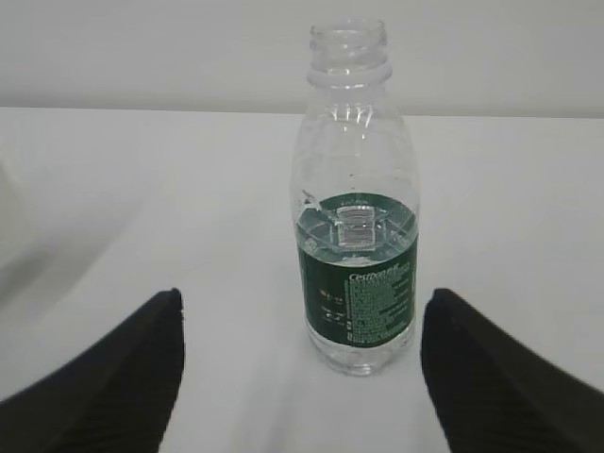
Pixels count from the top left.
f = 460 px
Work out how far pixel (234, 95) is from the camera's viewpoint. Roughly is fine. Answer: about 53 centimeters
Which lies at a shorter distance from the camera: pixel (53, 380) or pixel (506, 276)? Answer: pixel (53, 380)
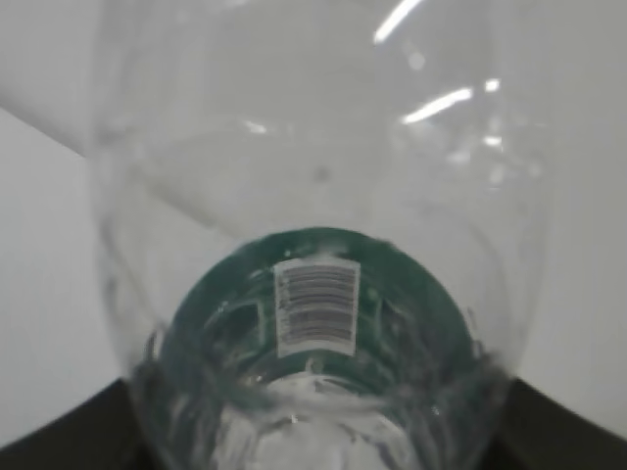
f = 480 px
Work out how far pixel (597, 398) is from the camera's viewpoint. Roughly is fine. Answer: about 46 centimeters
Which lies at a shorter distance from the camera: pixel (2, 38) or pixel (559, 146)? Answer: pixel (559, 146)
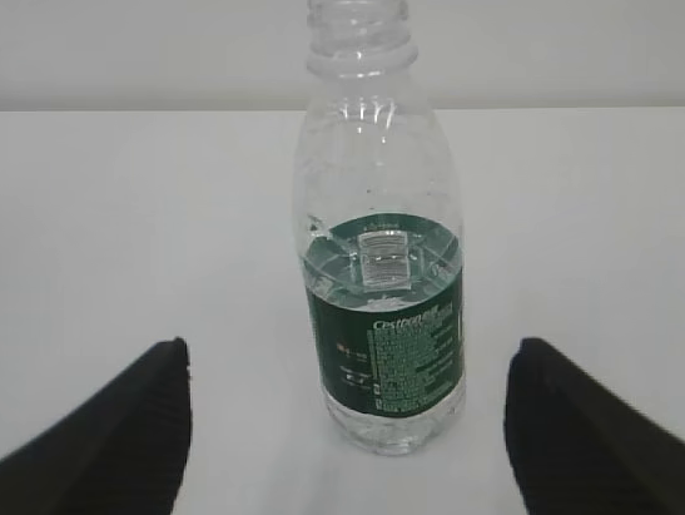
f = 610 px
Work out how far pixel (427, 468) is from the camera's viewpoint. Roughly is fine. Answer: about 25 centimeters
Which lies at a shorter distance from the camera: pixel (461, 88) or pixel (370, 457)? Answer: pixel (370, 457)
